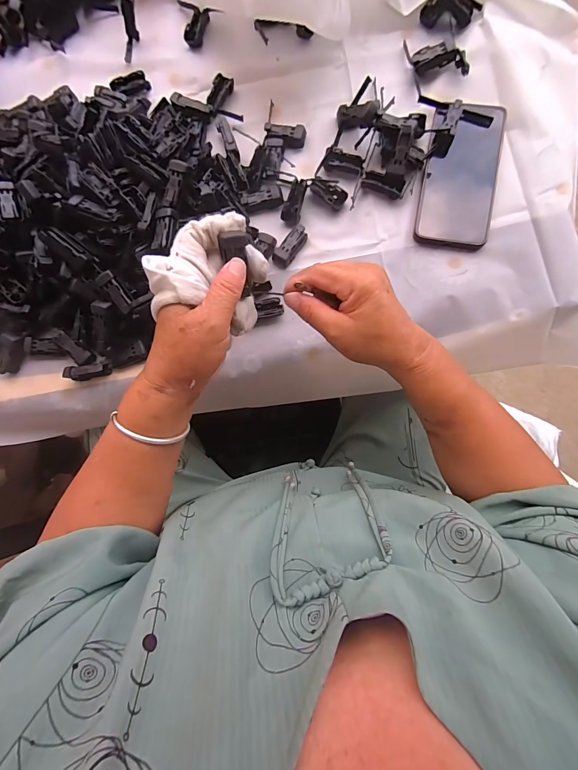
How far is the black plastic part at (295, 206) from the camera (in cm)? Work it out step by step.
Edge pixels: (301, 179), (290, 227)
Actual size across the view ≈ 5.7 cm
Size in pixels = √((301 - 290)² + (227 - 179)²) = 49 px
Focal length ≈ 340 px
Distance = focal length × actual size / size in pixels = 340 × 5.7 / 49 = 39.6 cm
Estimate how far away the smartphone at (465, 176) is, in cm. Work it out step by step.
Edge pixels: (471, 104), (449, 248)
Actual size across the view ≈ 16.4 cm
Size in pixels = √((471 - 449)² + (248 - 104)²) = 146 px
Distance = focal length × actual size / size in pixels = 340 × 16.4 / 146 = 38.2 cm
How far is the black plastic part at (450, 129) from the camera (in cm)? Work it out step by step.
Edge pixels: (418, 96), (493, 122)
Actual size across the view ≈ 8.7 cm
Size in pixels = √((493 - 418)² + (122 - 96)²) = 79 px
Distance = focal length × actual size / size in pixels = 340 × 8.7 / 79 = 37.4 cm
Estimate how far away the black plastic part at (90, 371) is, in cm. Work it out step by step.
Edge pixels: (62, 376), (112, 369)
Actual size across the view ≈ 5.7 cm
Size in pixels = √((112 - 62)² + (376 - 369)²) = 50 px
Distance = focal length × actual size / size in pixels = 340 × 5.7 / 50 = 38.8 cm
